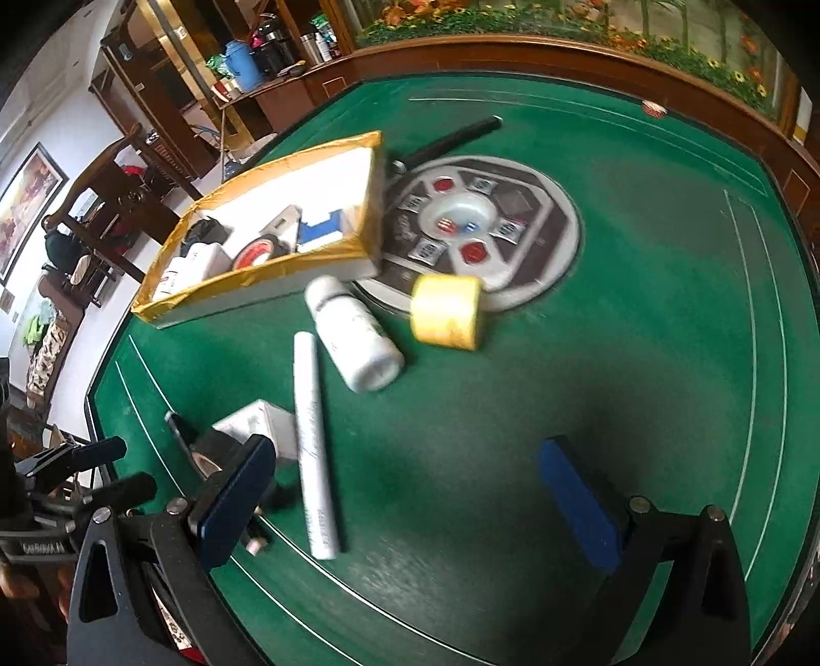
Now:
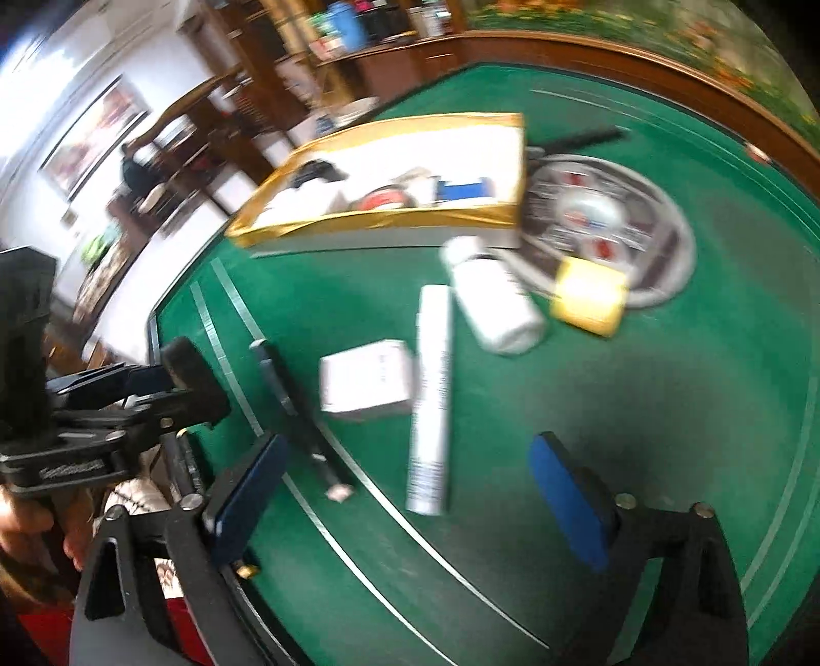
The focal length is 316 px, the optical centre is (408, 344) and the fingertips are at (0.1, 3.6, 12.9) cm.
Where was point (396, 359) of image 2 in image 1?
[263, 420]
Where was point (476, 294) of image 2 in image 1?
[333, 336]
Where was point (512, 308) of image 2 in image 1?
[363, 345]
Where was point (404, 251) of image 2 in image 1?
[280, 300]
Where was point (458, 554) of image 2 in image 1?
[372, 590]
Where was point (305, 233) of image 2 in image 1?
[193, 301]
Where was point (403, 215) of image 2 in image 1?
[264, 269]
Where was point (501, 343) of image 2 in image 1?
[359, 382]
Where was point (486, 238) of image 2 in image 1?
[338, 275]
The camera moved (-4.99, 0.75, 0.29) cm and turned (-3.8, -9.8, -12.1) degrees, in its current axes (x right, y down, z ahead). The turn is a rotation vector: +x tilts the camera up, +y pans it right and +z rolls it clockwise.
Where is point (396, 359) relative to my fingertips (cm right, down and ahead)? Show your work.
In image 1: (263, 420)
Lens distortion: too large to triangulate
Estimated depth: about 16.7 cm
Right of the camera = (x - centre x) * depth / focal length = (396 - 408) * 16.7 / 316 = -0.6 cm
Down from the camera = (y - centre y) * depth / focal length = (359 - 344) * 16.7 / 316 = 0.8 cm
Offset = (right, down, depth) - fingertips = (-0.6, 0.8, 16.7) - (0.1, 3.6, 12.9) = (-0.7, -2.8, 3.8) cm
Would closing now pinch that exact spot? no
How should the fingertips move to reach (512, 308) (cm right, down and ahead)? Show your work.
In image 1: (363, 345)
Lens distortion: small
With the camera's turn undone = (363, 345) rotated by (3.8, 9.8, 12.1) degrees = (420, 320)
Shift in x = 420 - 512 = -92 px
Pixels from centre = 420 - 408 = 12 px
Depth = (focal length * move right - pixels from centre * move ahead) / shift = (316 * (-4.99) - 12 * 0.29) / (-92) = (-1576.84 - 3.48) / (-92) = -1580.32 / (-92) = 17.2 cm
Right of the camera: about 5.9 cm
Down from the camera: about -2.1 cm
Offset = (right, down, depth) - fingertips = (5.9, -2.1, 17.2) - (0.1, 3.6, 12.9) = (5.8, -5.7, 4.3) cm
Would closing now pinch that exact spot? no
